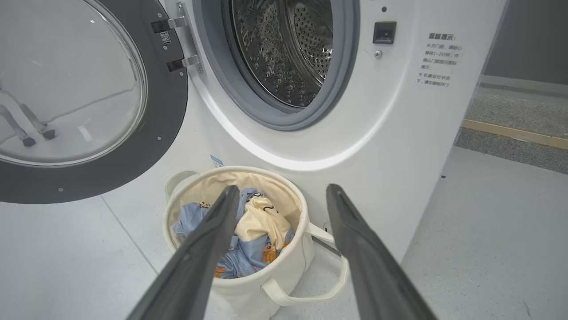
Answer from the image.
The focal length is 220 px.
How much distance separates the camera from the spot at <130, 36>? 39.8 cm
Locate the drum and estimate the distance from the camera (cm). <284, 48>, 75.2 cm
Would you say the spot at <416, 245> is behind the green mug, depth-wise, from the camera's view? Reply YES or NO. no green mug visible
